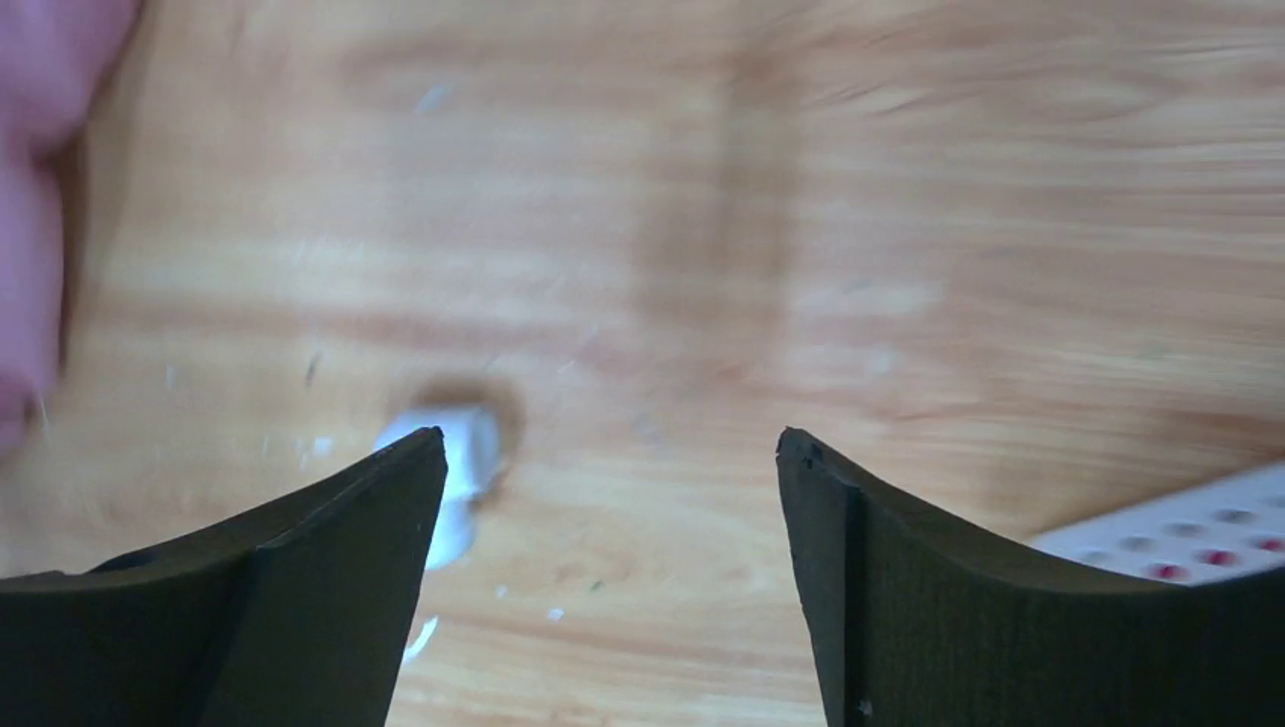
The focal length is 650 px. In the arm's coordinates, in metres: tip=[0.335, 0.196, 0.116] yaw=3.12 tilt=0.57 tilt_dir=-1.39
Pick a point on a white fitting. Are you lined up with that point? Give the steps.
White fitting: at (465, 423)
Going straight down, the gripper lands at: (654, 332)
Gap right in the picture ≈ -0.074 m
Gap up in the picture ≈ -0.039 m
Picture right, in the arm's axes = (cos(yaw), sin(yaw)) = (cos(3.12), sin(3.12)) = (-1.000, 0.022)
Picture up, in the arm's axes = (-sin(yaw), cos(yaw)) = (-0.022, -1.000)
Move = gap right × picture right + gap up × picture up = -0.074 × (-1.000, 0.022) + (-0.039) × (-0.022, -1.000) = (0.075, 0.037) m
Goal = tip + move = (0.335, 0.196) + (0.075, 0.037) = (0.410, 0.233) m
Length of the move = √(0.075² + 0.037²) = 0.084 m
Lined up (within 0.02 m)? 0.084 ≥ 0.02, so no
